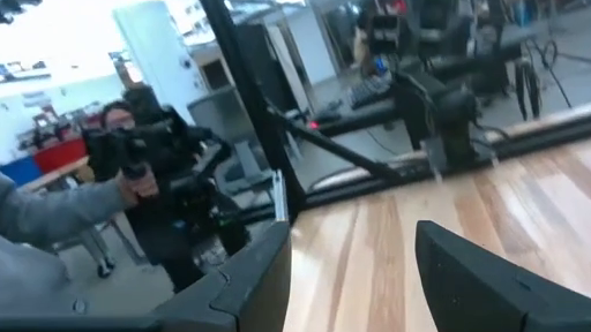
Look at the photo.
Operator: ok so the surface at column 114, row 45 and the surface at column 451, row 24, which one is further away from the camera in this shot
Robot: the surface at column 114, row 45
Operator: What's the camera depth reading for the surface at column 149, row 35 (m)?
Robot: 3.93m
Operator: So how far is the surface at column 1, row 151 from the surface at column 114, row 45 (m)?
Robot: 1.49m
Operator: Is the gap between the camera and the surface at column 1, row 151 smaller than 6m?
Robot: yes
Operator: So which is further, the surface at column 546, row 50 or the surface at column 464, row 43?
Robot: the surface at column 546, row 50
